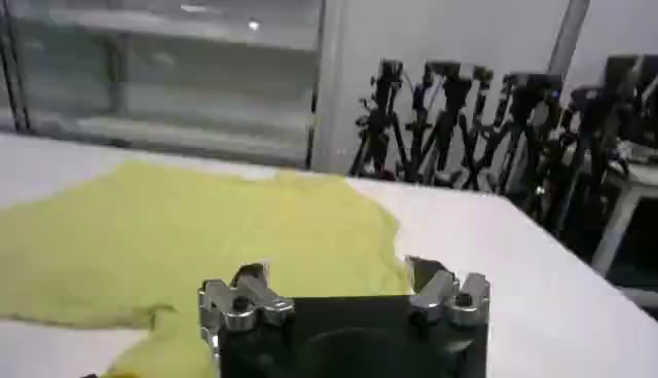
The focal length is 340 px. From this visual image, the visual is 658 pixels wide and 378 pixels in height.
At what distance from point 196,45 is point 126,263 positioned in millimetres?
1361

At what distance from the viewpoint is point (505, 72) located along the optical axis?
5.344ft

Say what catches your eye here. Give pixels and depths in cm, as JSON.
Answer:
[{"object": "shirt", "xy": [196, 231], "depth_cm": 44.8}]

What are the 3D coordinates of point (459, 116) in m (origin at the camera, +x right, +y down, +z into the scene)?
(0.485, -0.304, 1.307)

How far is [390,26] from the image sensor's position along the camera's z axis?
1.571 metres

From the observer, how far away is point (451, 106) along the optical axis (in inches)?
51.14

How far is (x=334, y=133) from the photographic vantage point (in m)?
1.669

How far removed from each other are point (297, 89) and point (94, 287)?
4.244 feet

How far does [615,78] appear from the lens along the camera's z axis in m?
1.542

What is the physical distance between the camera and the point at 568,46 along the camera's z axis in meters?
1.558

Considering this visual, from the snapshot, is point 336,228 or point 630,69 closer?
point 336,228

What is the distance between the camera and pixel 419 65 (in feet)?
5.329

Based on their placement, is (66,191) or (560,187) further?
(560,187)

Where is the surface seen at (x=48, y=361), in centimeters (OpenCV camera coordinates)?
(-20.9, 12.2, 24.8)

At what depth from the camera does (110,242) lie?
401mm

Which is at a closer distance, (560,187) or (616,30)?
(560,187)

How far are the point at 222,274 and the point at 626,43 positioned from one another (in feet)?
6.710

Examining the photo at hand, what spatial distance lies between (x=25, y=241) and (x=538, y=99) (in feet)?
4.793
